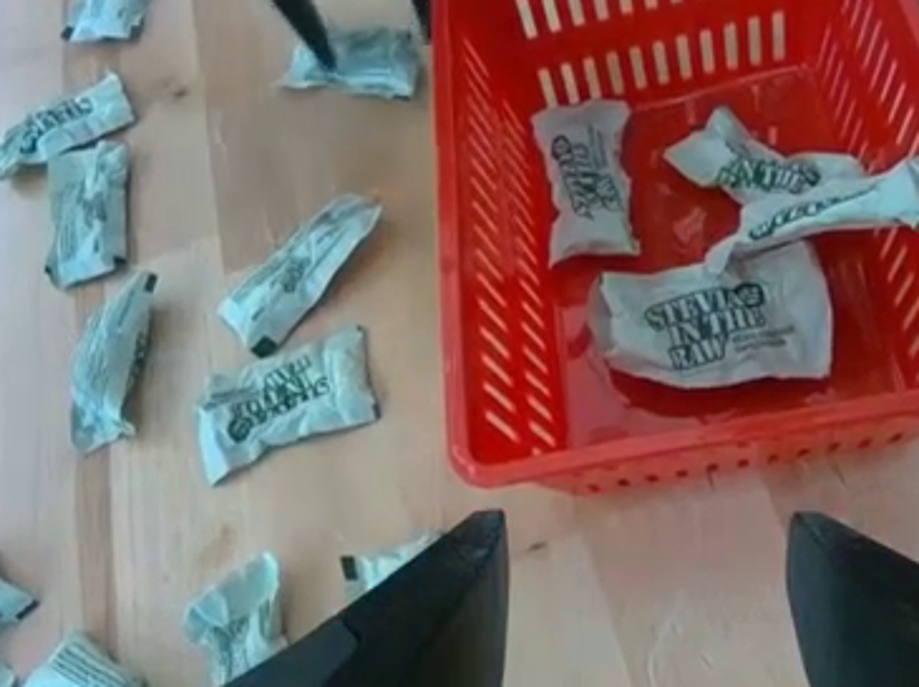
how much sideways and how much vertical for the gripper to target the pale green packet at (84, 117)
Left 19.6cm, up 5.3cm.
Tell me how much farther the gripper must advance to line up with the pale green packet at (84, 117).
22.5cm.
What's the planar correction from the current tool axis to the basket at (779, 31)?
Right 4.8cm, up 7.7cm.
From this vantage point, how far off is the basket?
23.6cm.
